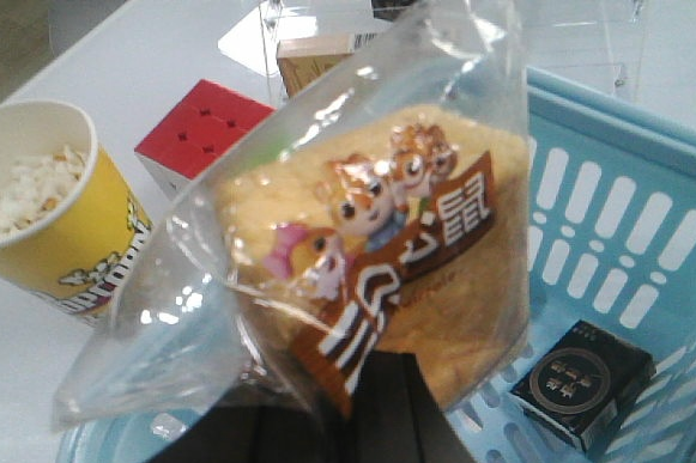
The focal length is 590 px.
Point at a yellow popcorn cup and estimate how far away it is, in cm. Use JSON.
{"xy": [76, 254], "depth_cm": 37.1}
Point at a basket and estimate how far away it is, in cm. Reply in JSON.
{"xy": [624, 218], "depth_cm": 33.0}
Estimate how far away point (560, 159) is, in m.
0.330
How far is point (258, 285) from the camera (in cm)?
9.4
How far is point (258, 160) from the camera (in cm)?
10.9
